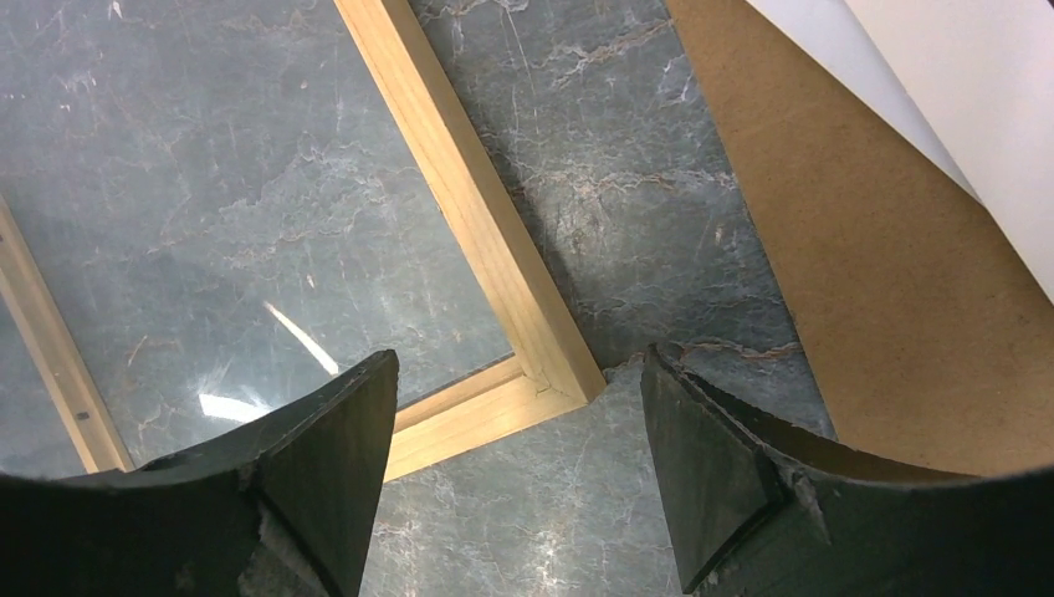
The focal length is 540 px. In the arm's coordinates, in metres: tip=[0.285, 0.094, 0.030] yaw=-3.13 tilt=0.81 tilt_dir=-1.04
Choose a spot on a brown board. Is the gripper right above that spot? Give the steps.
Brown board: at (920, 305)
Going straight down, the gripper lands at: (534, 351)
Offset right in the image ≈ 0.093 m
Offset up in the image ≈ 0.021 m
Image right, in the arm's axes = (cos(yaw), sin(yaw)) = (cos(-3.13), sin(-3.13)) = (-1.000, -0.012)
Image up, in the arm's axes = (-sin(yaw), cos(yaw)) = (0.012, -1.000)
Move = offset right · image right + offset up · image up = 0.093 · (-1.000, -0.012) + 0.021 · (0.012, -1.000) = (-0.093, -0.022) m
Target = tip + move = (0.285, 0.094) + (-0.093, -0.022) = (0.192, 0.072) m
Distance to move = √((-0.093)² + (-0.022)²) = 0.096 m
Lined up (within 0.02 m)? 0.096 ≥ 0.02, so no
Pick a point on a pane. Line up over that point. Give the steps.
Pane: at (214, 187)
Going straight down, the gripper lands at: (534, 351)
Offset right in the image ≈ -0.163 m
Offset up in the image ≈ 0.048 m
Image right, in the arm's axes = (cos(yaw), sin(yaw)) = (cos(-3.13), sin(-3.13)) = (-1.000, -0.012)
Image up, in the arm's axes = (-sin(yaw), cos(yaw)) = (0.012, -1.000)
Move = offset right · image right + offset up · image up = -0.163 · (-1.000, -0.012) + 0.048 · (0.012, -1.000) = (0.164, -0.046) m
Target = tip + move = (0.285, 0.094) + (0.164, -0.046) = (0.449, 0.048) m
Distance to move = √(0.164² + (-0.046)²) = 0.170 m
Already lined up (within 0.02 m)? 0.170 ≥ 0.02, so no
